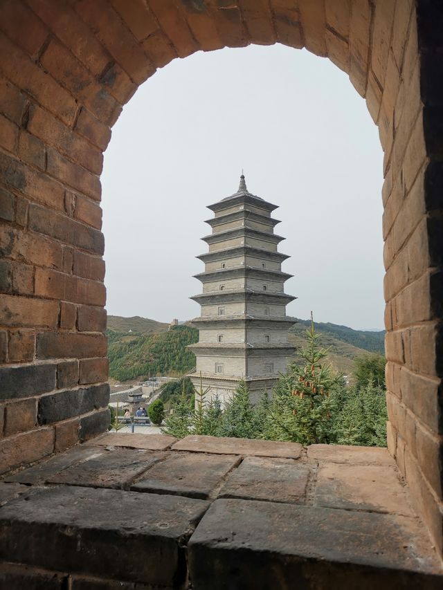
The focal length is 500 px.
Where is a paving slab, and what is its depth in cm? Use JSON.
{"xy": [238, 447], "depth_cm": 168.8}
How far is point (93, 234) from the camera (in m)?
1.797
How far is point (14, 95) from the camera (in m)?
1.501
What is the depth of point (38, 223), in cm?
158.0
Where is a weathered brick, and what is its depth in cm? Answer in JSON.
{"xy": [65, 229], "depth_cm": 167.4}
